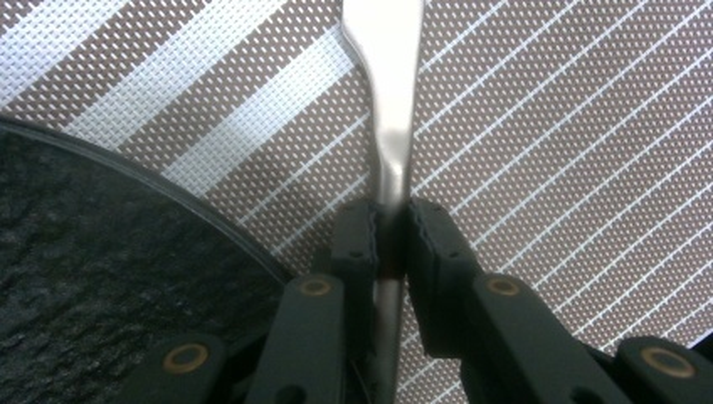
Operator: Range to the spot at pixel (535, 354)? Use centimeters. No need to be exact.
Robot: The camera is 5 centimeters from the spot at pixel (535, 354).
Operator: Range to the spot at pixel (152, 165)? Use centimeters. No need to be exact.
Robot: The camera is 10 centimeters from the spot at pixel (152, 165).
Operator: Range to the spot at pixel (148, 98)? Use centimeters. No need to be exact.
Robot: The camera is 9 centimeters from the spot at pixel (148, 98).
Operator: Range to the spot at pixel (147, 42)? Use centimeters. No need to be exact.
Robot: The camera is 9 centimeters from the spot at pixel (147, 42).
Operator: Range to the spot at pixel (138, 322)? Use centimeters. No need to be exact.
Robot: The camera is 10 centimeters from the spot at pixel (138, 322).
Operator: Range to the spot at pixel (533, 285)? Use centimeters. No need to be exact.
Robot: The camera is 12 centimeters from the spot at pixel (533, 285).
